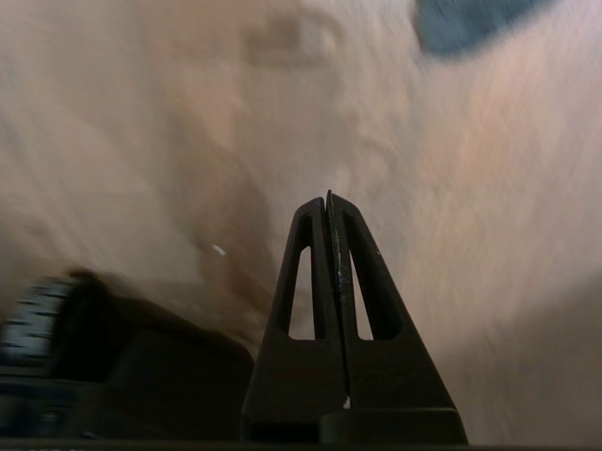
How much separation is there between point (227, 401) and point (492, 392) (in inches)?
17.28

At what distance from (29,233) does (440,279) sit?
0.52 metres

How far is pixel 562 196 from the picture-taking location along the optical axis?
436mm

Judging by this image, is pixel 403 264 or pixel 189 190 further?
pixel 403 264

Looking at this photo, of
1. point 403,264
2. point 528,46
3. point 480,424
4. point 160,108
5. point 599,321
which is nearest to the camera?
point 528,46

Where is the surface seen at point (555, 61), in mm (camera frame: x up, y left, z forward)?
(140, -217, 352)

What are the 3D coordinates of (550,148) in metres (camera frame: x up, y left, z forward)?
(0.075, -0.243, 0.402)

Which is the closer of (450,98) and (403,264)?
(450,98)

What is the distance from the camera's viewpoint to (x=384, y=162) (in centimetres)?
41.5

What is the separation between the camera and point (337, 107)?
0.38m

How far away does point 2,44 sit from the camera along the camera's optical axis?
359 millimetres

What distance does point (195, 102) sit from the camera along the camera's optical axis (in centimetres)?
38.6

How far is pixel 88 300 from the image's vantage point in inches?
19.96

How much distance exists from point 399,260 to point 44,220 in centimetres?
43.5

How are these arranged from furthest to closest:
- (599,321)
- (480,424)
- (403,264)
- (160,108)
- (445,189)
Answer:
(480,424)
(599,321)
(403,264)
(445,189)
(160,108)

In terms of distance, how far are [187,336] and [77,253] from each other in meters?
0.18

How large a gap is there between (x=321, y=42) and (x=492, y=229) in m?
0.28

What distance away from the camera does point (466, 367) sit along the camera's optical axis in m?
0.63

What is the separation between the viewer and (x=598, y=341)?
0.58m

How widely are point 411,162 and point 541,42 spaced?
5.75 inches

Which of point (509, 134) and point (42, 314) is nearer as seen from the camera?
point (509, 134)

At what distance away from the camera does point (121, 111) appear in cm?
39.5

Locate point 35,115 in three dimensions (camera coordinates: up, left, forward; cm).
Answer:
(11.2, 26.9, 40.2)
